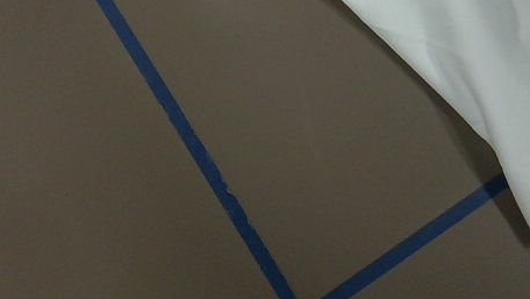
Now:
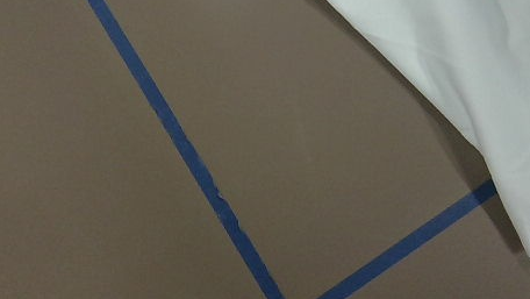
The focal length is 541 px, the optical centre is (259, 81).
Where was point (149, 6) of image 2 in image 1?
[155, 0]
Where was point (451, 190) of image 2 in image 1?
[462, 184]
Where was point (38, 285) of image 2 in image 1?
[46, 282]
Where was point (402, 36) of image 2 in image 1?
[411, 29]
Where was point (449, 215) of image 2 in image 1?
[460, 210]
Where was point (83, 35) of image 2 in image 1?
[88, 30]
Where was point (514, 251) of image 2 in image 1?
[525, 246]
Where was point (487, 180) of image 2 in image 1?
[498, 174]
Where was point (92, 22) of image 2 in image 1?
[97, 17]
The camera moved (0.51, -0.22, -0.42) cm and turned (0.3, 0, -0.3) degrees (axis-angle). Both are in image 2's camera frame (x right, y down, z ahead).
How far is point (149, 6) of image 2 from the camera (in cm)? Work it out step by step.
Match in image 1: (155, 0)
Lens distortion: small
Corrected for the turn = (155, 0) rotated by (-0.3, 0, 0.3) degrees = (155, 2)
Shift in x = 155 − 149 = 6 px, too small to triangulate
Estimated depth ≈ 38.0 cm
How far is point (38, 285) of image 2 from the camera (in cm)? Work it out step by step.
Match in image 1: (46, 282)
Lens distortion: small
Corrected for the turn = (46, 282) rotated by (-0.3, 0, 0.3) degrees = (45, 284)
Shift in x = 45 − 38 = 7 px, too small to triangulate
Estimated depth ≈ 34.3 cm
